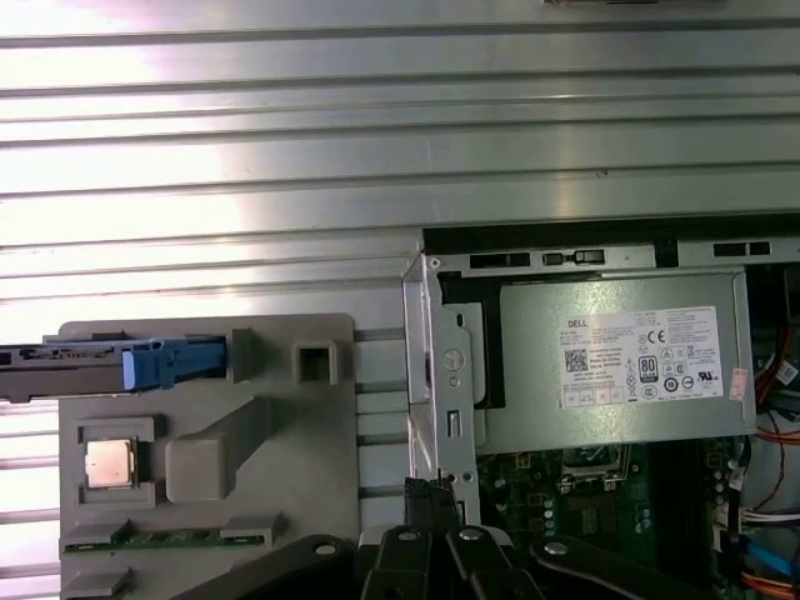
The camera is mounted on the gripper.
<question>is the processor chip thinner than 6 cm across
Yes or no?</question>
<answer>Yes</answer>
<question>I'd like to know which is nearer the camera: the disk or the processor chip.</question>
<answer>The disk is closer.</answer>
